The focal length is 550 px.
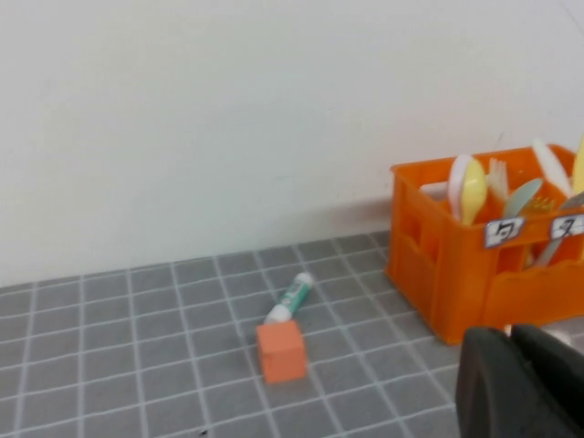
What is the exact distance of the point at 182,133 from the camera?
1.967 ft

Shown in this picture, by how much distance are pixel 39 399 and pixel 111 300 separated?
142 mm

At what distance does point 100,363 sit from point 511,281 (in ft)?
1.260

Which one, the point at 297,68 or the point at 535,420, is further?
the point at 297,68

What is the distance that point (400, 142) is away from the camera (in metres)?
0.670

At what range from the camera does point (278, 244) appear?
0.697 m

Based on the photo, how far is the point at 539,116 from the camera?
2.302 feet

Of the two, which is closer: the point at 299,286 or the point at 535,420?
the point at 535,420

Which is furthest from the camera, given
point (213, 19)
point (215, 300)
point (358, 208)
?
point (358, 208)

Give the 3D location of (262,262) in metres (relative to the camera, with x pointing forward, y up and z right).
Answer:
(0.657, -0.042, -0.032)

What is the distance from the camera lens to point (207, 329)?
1.805ft

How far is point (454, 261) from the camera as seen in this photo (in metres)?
0.487

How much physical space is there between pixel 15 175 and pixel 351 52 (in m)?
0.379

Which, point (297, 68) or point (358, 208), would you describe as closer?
point (297, 68)

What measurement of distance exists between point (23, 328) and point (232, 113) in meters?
0.309

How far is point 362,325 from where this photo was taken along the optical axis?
55.2 centimetres

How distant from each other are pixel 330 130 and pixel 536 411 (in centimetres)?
57.8

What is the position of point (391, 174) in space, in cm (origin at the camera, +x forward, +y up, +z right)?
(68.9, 6.6, 12.9)

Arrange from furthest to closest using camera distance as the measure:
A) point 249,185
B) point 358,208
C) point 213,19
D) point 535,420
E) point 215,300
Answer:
point 358,208 > point 249,185 > point 215,300 > point 213,19 > point 535,420

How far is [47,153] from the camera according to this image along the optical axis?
1.889ft

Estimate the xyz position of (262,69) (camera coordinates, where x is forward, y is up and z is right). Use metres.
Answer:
(0.587, 0.168, -0.028)

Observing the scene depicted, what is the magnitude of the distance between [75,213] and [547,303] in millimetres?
499

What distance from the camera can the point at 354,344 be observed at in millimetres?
527
